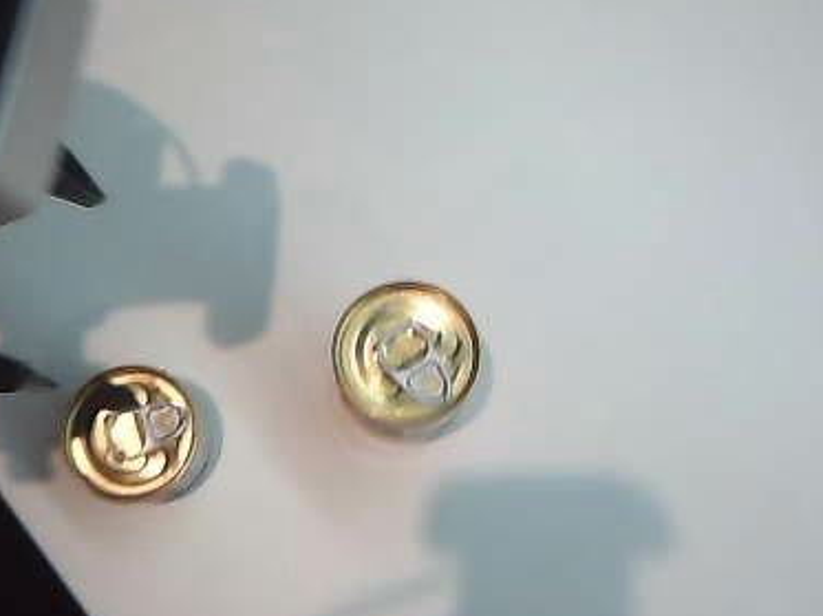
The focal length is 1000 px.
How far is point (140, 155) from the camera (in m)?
0.46
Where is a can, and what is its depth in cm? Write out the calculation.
Pixel: (404, 341)
Edges: (405, 281), (405, 433)
Apparent size = 433 − 281 = 152 px
Real size ≈ 5.4 cm
Depth = focal length × real size ÷ apparent size = 1000 × 5.4 ÷ 152 = 35.5 cm
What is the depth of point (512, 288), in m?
0.44
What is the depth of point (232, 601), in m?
0.41
